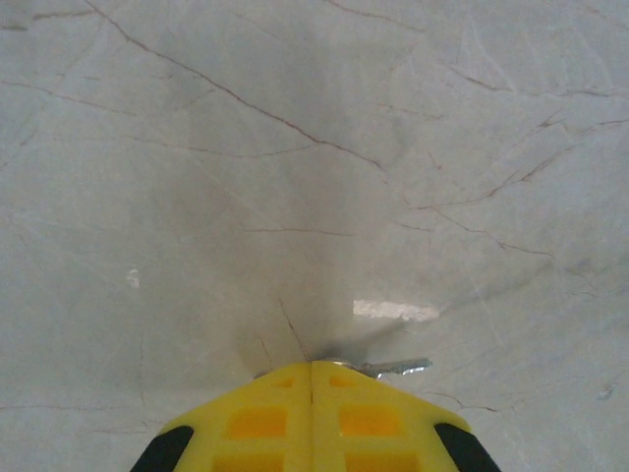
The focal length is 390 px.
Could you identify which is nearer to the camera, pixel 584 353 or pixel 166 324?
pixel 166 324

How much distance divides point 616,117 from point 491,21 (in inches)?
1.53

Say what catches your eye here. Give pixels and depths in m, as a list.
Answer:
- key [398,367]: 0.103 m

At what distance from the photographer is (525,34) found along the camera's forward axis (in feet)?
0.254

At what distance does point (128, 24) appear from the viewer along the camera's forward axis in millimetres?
67

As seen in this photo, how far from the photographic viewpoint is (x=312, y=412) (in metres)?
0.067

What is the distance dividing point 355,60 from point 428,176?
29 millimetres

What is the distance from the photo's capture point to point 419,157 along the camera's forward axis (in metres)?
0.083

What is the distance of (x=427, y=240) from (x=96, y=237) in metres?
0.072

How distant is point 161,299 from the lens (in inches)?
3.38

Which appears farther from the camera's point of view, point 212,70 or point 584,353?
point 584,353

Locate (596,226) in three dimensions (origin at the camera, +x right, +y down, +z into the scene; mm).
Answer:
(73, -3, 96)

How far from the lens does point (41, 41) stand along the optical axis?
2.60 inches

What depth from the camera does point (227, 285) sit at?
87 mm

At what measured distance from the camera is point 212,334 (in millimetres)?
91

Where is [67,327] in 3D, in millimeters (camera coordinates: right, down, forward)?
(-54, 20, 85)

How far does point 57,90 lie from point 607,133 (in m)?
0.116

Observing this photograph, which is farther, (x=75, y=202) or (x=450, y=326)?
(x=450, y=326)
